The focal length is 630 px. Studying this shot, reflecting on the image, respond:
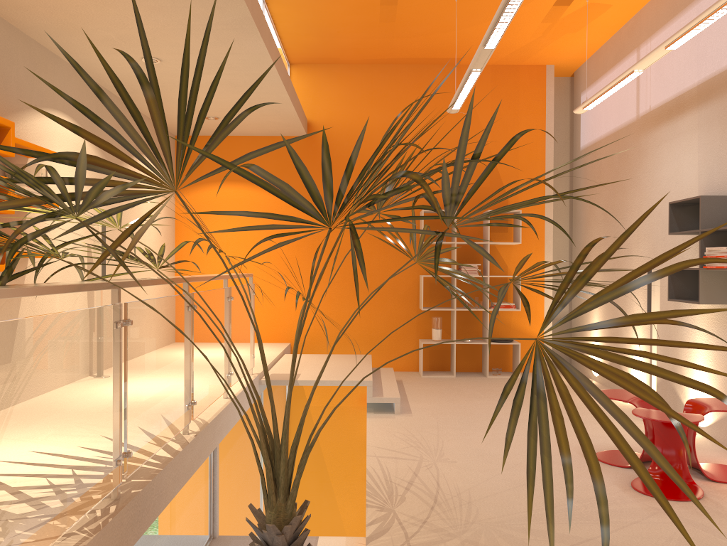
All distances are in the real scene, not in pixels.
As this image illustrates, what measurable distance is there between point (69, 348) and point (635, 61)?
19.9ft

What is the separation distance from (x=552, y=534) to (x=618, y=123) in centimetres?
606

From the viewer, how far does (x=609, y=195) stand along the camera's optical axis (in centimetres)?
695

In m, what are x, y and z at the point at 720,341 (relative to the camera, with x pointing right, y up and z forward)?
(2.69, -0.52, 4.75)

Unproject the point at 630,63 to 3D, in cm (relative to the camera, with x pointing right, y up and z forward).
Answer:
(272, 213, 640)

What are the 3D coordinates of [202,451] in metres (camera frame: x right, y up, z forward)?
(-0.95, -1.05, 3.72)

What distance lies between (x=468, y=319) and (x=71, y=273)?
4.66 metres

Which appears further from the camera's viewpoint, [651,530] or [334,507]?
[334,507]

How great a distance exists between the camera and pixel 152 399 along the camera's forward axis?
294 centimetres

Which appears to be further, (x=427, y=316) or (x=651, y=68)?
(x=427, y=316)

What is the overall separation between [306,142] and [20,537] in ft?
21.5

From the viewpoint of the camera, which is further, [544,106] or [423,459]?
[544,106]

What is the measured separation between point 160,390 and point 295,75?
5.73 meters

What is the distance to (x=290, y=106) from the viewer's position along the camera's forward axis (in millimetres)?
6436

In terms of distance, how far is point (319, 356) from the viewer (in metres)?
7.11

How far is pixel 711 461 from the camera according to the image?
4.31 m

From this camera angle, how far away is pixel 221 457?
4.37 meters

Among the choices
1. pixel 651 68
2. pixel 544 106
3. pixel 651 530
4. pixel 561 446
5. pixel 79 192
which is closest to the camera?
pixel 561 446

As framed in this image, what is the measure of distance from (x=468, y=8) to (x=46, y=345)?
5455 mm

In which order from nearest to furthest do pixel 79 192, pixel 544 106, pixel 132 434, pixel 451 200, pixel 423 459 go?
pixel 79 192 → pixel 451 200 → pixel 132 434 → pixel 423 459 → pixel 544 106

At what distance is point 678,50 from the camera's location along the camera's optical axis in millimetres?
5418

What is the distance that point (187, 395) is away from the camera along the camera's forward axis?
3505mm

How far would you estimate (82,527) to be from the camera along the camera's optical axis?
2.32m
